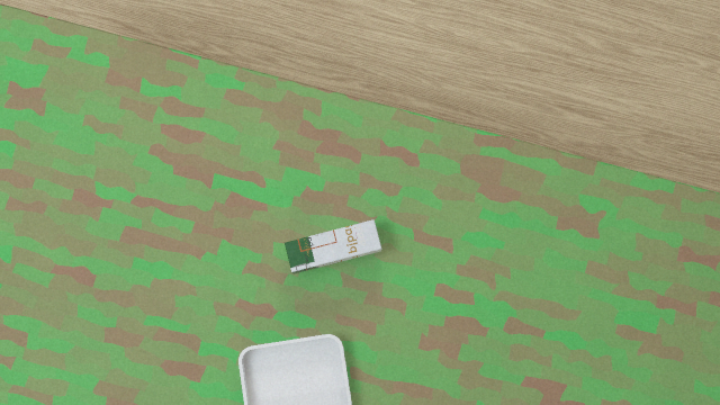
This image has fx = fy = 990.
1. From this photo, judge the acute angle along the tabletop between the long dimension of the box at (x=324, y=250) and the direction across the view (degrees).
15 deg
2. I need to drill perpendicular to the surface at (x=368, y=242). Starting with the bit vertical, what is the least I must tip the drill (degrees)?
0 deg
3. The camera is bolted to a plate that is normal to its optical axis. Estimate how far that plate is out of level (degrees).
7 deg
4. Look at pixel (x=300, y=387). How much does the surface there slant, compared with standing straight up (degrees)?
90 deg
